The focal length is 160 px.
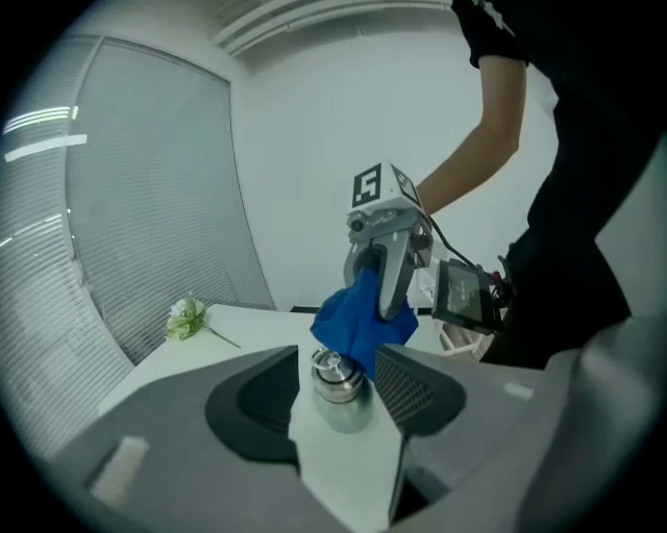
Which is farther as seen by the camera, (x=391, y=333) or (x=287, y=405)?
(x=391, y=333)

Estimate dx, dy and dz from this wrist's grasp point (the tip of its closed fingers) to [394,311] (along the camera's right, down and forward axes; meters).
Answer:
(0.050, -0.010, 0.036)

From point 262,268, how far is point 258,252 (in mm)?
138

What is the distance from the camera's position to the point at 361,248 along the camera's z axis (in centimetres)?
21.1

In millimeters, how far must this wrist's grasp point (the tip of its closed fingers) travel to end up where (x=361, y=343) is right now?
26

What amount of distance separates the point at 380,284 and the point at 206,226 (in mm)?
1058

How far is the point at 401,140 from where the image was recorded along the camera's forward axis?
0.791 m

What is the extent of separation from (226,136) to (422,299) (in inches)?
75.38

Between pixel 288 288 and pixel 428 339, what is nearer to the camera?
pixel 428 339

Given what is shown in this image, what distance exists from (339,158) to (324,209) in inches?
13.80

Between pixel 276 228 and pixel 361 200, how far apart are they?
1051 millimetres

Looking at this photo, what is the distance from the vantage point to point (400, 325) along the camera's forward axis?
159mm

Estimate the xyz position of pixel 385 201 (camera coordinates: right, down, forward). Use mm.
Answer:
(56, -74, 164)

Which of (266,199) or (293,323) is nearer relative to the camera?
(293,323)

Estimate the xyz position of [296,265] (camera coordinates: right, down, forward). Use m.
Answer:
(-0.303, -0.013, 1.208)

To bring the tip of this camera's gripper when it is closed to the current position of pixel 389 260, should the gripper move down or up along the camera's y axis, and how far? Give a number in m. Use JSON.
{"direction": "up", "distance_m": 0.061}

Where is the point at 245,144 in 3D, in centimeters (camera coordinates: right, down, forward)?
(-67.8, -93.6, 91.1)

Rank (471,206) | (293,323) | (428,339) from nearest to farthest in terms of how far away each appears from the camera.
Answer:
1. (428,339)
2. (293,323)
3. (471,206)

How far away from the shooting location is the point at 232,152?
90.3 centimetres

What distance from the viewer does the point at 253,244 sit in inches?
46.39

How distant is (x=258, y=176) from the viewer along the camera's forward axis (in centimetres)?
98.8

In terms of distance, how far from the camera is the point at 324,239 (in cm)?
109.8

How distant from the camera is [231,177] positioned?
0.930m

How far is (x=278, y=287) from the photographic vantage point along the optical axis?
51.56 inches

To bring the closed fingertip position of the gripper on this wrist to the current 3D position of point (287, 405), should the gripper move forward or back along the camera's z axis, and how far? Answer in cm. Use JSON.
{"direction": "back", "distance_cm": 3.7}

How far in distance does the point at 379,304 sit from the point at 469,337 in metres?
1.511

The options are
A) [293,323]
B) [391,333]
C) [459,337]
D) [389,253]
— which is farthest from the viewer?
[459,337]
